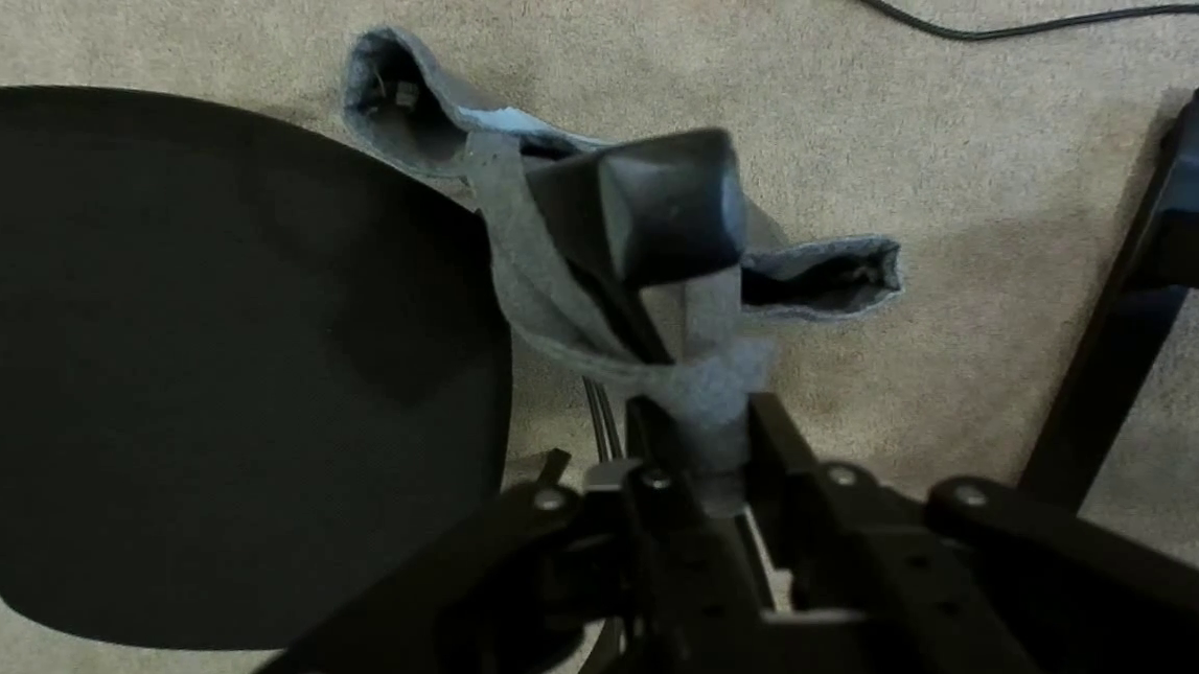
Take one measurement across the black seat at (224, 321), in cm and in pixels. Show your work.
True span ≈ 43.9 cm
Edges: (224, 107), (224, 648)
Span in the image = 648 - 107 = 541 px
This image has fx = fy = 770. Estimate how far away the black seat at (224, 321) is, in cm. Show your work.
Distance = focal length * true span / span in the image = 770 * 43.9 / 541 = 62.5 cm
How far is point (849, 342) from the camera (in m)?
1.029
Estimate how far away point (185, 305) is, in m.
0.573
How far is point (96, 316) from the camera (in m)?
0.574
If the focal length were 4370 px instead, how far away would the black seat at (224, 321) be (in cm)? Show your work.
Distance = focal length * true span / span in the image = 4370 * 43.9 / 541 = 354.6 cm
